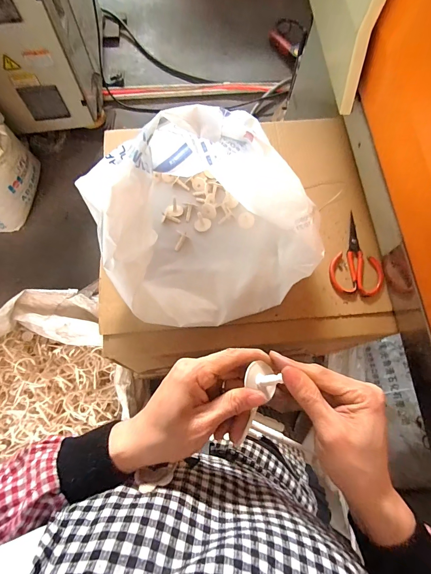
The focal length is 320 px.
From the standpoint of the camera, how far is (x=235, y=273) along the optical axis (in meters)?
0.62

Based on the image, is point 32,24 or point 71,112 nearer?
point 32,24

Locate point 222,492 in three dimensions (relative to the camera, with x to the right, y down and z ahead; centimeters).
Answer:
(0.6, 18.4, 28.2)

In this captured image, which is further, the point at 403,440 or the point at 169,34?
the point at 169,34

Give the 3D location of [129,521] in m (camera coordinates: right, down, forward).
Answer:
(-0.060, 0.164, 0.222)

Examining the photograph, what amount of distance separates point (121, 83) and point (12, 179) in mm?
670

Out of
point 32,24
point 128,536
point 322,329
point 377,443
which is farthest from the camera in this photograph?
point 32,24

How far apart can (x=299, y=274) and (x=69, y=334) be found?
0.73 metres

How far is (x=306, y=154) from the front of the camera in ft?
2.33

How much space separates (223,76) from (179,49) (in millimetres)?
234

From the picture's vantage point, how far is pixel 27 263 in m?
1.55

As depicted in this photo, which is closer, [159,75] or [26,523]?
[26,523]

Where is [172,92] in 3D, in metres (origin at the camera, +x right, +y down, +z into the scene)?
(-0.206, -0.933, 1.520)

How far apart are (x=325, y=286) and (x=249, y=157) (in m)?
0.30

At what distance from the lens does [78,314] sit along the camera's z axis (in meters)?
1.04

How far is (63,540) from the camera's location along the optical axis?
212 mm

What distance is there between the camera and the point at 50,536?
0.21 meters

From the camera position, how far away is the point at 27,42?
88.3 centimetres

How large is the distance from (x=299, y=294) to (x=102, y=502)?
49.6cm

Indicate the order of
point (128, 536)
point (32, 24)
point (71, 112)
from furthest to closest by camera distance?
point (71, 112) > point (32, 24) > point (128, 536)

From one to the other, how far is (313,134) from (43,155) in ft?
3.94

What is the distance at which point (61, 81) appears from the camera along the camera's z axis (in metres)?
1.05

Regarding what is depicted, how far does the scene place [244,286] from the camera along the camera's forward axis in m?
0.62
